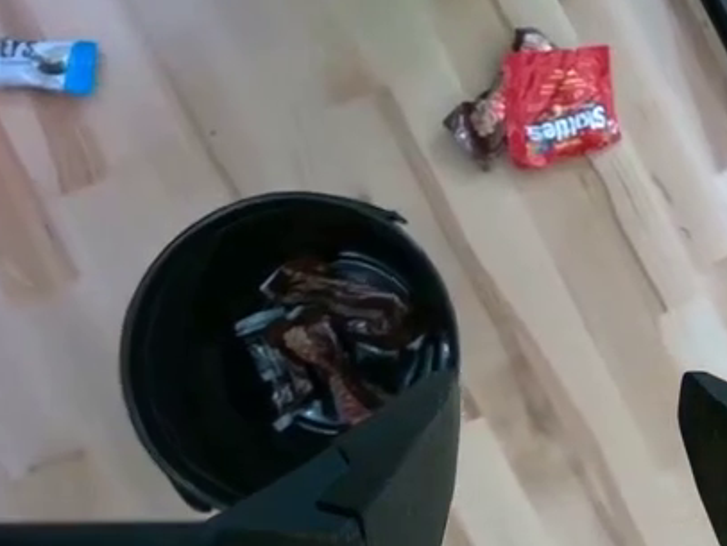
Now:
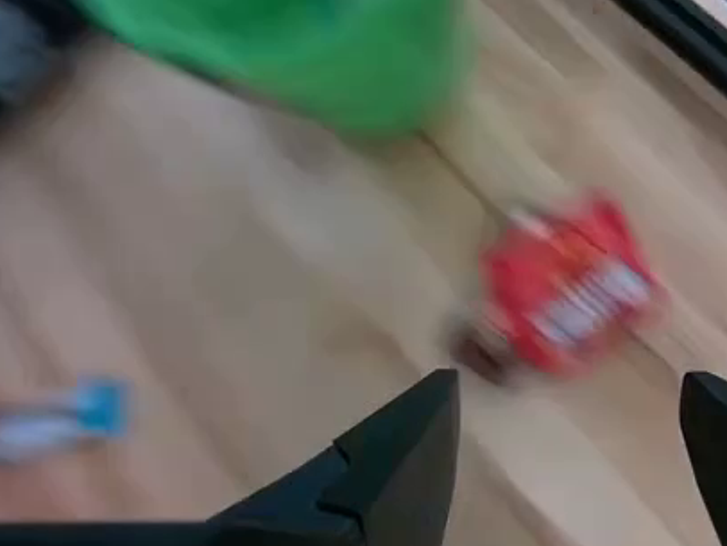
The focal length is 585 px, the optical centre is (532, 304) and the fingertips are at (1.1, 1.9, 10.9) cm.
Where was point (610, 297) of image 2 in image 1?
[581, 123]
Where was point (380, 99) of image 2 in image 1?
out of view
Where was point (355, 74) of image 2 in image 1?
out of view
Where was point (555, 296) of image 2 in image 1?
[543, 108]
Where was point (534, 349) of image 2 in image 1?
[516, 144]
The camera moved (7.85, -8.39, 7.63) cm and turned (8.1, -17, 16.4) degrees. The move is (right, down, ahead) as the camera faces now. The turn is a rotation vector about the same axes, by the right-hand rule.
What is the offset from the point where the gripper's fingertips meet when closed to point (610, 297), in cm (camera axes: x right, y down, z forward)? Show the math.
Match in image 1: (581, 123)
Lens distortion: small
With the camera's turn undone = (581, 123) rotated by (-8.1, 17, -16.4) degrees = (714, 170)
Parallax in y = 170 − 297 = -127 px
Pixels from centre = 170 − 304 = -134 px
Depth = (focal length × move down − pixels from centre × move ahead) ÷ parallax = (585 × (-8.39) − (-134) × 7.63) ÷ (-127) = (-4908.15 − (-1022.42)) ÷ (-127) = -3885.73 ÷ (-127) = 30.6 cm
Right of the camera = (x − centre x) × depth ÷ focal length = (610 − 532) × 30.6 ÷ 585 = 4.1 cm
Down from the camera = (y − centre y) × depth ÷ focal length = (297 − 304) × 30.6 ÷ 585 = -0.4 cm
From the fingertips = (right, down, depth) − fingertips = (4.1, -0.4, 30.6) − (1.1, 1.9, 10.9) = (3.0, -2.3, 19.7) cm
Between the fingers? no
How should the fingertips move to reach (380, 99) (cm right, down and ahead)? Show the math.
Match in image 1: out of view, so can't triangulate
Estimated depth ≈ 29.1 cm
Right of the camera = (x − centre x) × depth ÷ focal length = (380 − 532) × 29.1 ÷ 585 = -7.6 cm
Down from the camera = (y − centre y) × depth ÷ focal length = (99 − 304) × 29.1 ÷ 585 = -10.2 cm
From the fingertips = (right, down, depth) − fingertips = (-7.6, -10.2, 29.1) − (1.1, 1.9, 10.9) = (-8.7, -12.1, 18.2) cm
Between the fingers? no
